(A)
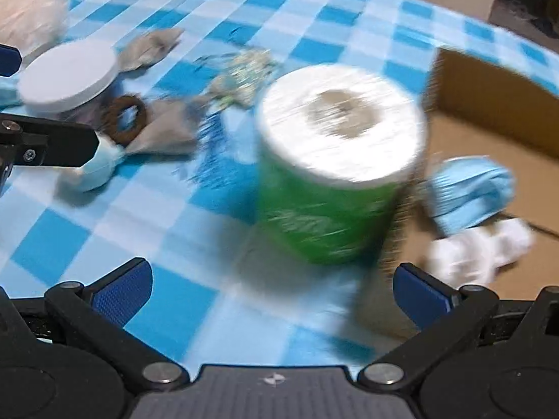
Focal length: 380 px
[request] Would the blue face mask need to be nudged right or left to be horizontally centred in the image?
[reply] left
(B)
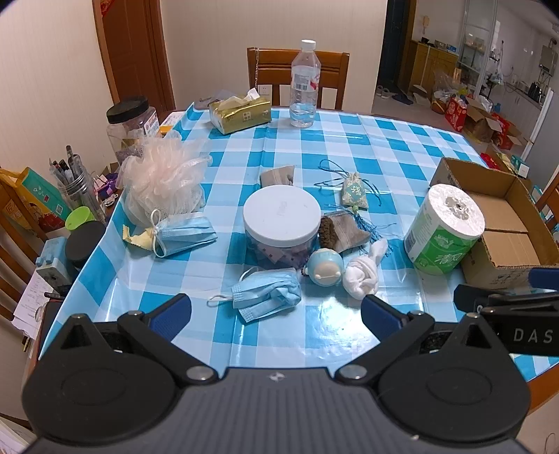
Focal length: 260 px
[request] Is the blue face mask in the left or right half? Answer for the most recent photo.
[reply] left
